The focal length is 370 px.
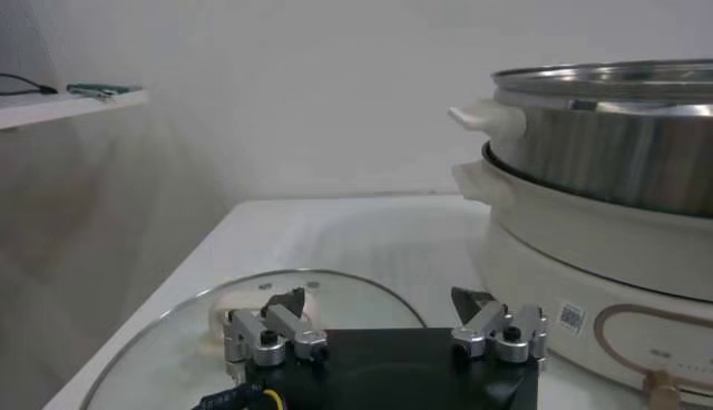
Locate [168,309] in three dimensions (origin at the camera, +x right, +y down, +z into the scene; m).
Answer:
(-0.205, 0.107, 0.399)

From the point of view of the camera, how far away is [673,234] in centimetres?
21.7

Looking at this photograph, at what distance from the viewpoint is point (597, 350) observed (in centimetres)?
26.4

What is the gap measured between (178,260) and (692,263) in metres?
0.813

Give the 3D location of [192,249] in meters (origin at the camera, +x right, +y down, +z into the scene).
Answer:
(-0.345, 0.079, 0.767)

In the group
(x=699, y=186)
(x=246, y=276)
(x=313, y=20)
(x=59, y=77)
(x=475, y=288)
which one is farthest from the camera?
(x=59, y=77)

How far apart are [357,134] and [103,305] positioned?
0.716 meters

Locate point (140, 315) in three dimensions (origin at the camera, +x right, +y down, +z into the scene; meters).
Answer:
(-0.230, 0.111, 0.389)

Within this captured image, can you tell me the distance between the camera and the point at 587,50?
0.572 m

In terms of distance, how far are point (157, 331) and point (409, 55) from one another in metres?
0.520

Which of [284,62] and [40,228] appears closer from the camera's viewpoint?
[284,62]

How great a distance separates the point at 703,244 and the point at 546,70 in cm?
27.0

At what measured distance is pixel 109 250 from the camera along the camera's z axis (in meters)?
0.782

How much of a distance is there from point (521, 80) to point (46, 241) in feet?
3.130

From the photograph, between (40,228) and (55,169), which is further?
(40,228)

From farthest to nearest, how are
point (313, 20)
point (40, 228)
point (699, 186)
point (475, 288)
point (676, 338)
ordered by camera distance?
point (40, 228) → point (313, 20) → point (475, 288) → point (676, 338) → point (699, 186)

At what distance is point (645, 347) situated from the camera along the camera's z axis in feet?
0.800

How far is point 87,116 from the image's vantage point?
0.669 meters

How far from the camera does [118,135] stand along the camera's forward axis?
26.74 inches

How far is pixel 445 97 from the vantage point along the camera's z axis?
61.5 cm

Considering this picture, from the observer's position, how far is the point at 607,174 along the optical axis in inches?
8.94

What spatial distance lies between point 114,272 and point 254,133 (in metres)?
0.469

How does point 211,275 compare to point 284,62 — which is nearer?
point 211,275
